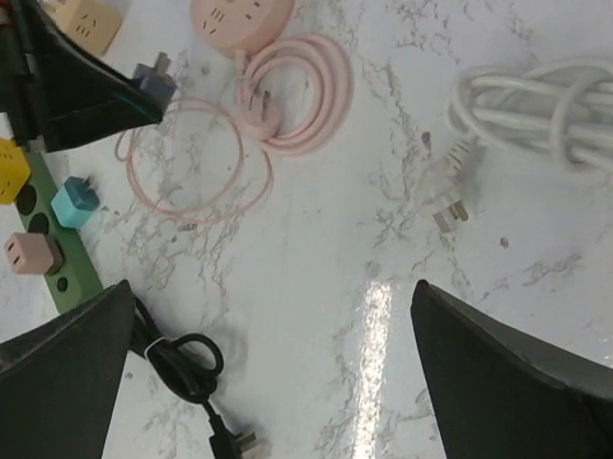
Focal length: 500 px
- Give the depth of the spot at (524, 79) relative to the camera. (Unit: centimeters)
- 32.1 centimeters
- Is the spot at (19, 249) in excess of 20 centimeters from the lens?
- yes
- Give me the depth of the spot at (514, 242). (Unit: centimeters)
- 34.6 centimeters
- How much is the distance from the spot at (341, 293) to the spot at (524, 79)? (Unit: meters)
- 0.200 meters
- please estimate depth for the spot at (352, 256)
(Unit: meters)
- 0.400 meters
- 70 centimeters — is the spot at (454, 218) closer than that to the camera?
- yes
